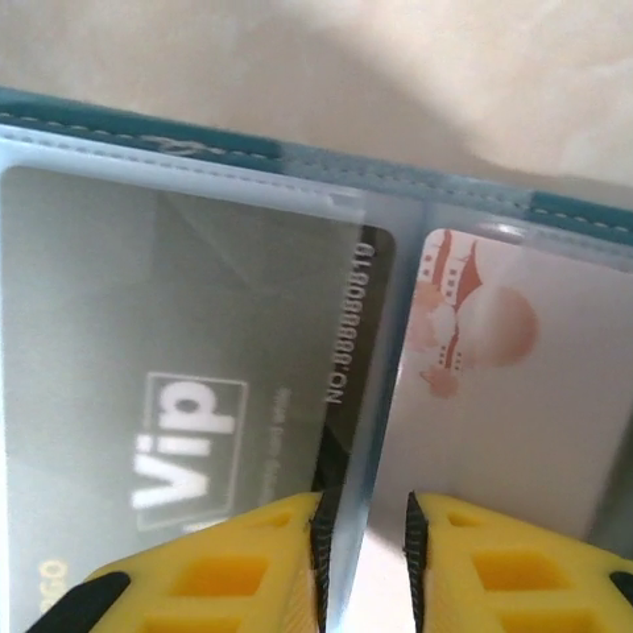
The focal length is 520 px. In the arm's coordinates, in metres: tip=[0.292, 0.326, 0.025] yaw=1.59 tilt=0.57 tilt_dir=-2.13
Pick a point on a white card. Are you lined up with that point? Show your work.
White card: pixel (540, 396)
Where the gripper would land: (377, 512)
Gap right in the image ≈ 0.026 m
Gap up in the image ≈ 0.025 m
Image right, in the arm's axes = (cos(yaw), sin(yaw)) = (cos(1.59), sin(1.59)) = (-0.019, 1.000)
Image up, in the arm's axes = (-sin(yaw), cos(yaw)) = (-1.000, -0.019)
Move = gap right × image right + gap up × image up = 0.026 × (-0.019, 1.000) + 0.025 × (-1.000, -0.019) = (-0.025, 0.026) m
Goal = tip + move = (0.292, 0.326) + (-0.025, 0.026) = (0.267, 0.352) m
Distance to move = √((-0.025)² + 0.026²) = 0.036 m
Lined up (within 0.02 m)? 0.036 ≥ 0.02, so no
